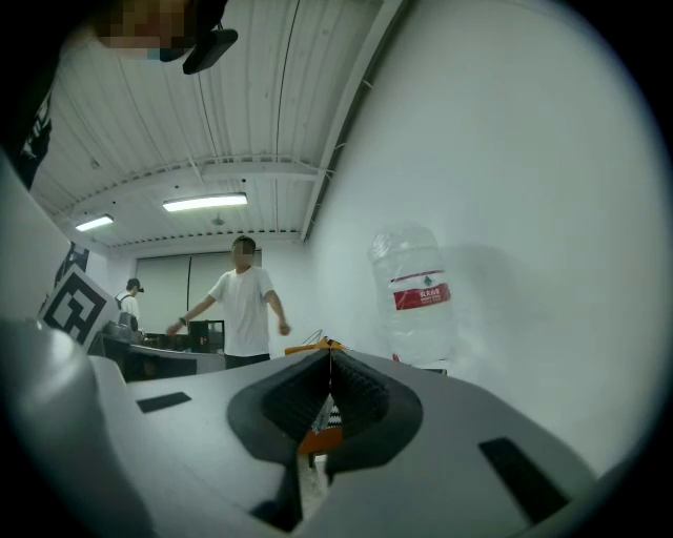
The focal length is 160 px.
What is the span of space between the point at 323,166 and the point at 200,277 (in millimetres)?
3403

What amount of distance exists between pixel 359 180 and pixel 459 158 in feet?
3.00

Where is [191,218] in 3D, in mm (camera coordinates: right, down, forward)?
(-2645, -973, 2290)

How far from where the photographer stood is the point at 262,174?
163.9 cm

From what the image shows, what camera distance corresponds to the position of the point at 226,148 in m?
1.33

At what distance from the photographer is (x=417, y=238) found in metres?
0.48

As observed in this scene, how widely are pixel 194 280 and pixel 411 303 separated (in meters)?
4.14

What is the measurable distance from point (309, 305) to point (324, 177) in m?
2.29

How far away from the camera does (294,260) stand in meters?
3.33

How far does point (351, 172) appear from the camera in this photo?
4.533 feet

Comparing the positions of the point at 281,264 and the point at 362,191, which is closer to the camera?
the point at 362,191

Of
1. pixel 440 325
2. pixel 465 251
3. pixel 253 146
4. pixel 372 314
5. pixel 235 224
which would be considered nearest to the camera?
pixel 440 325

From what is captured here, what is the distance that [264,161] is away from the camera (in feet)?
5.38

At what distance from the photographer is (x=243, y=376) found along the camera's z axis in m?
0.06

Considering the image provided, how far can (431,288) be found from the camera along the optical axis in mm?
428

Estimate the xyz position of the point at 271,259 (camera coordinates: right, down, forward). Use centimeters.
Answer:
(-133.0, -24.0, 324.1)

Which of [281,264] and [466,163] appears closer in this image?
[466,163]

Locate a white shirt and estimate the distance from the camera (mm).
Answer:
[245, 306], 1043 mm
